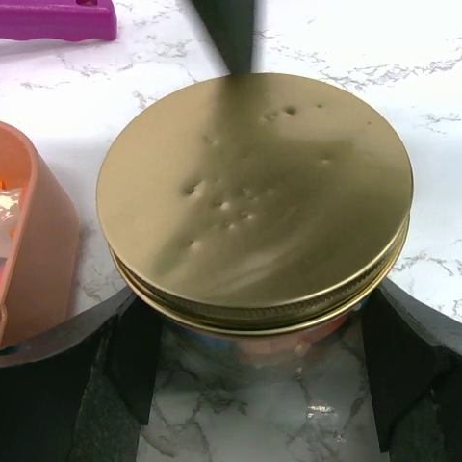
Q: What's the dented round gold lid's width?
A: Somewhere near 77 mm.
Q: Work out which of the purple scoop at pixel 16,19 and the dented round gold lid is closer to the camera.
A: It looks like the dented round gold lid is nearer.
Q: what is distance between the dented round gold lid at pixel 254,192 and the purple scoop at pixel 16,19
A: They're about 226 mm apart.
